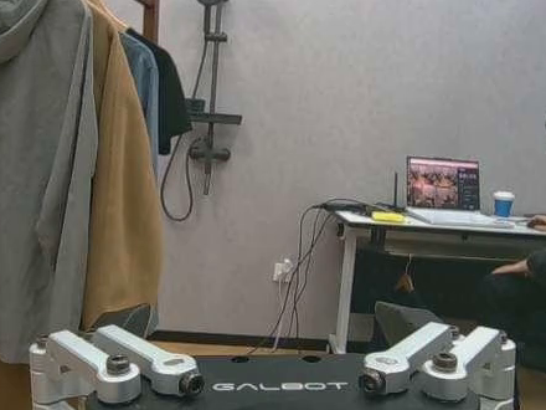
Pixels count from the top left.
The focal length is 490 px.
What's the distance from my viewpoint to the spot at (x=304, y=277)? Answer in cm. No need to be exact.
Around 238cm
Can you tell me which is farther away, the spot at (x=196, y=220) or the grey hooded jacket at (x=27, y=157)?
The spot at (x=196, y=220)
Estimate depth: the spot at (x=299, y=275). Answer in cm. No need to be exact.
Around 238cm
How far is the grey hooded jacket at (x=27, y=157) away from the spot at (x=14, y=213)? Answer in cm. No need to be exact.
Around 10cm
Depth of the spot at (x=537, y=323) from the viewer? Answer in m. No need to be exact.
Around 1.57m
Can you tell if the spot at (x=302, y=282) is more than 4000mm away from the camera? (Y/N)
N
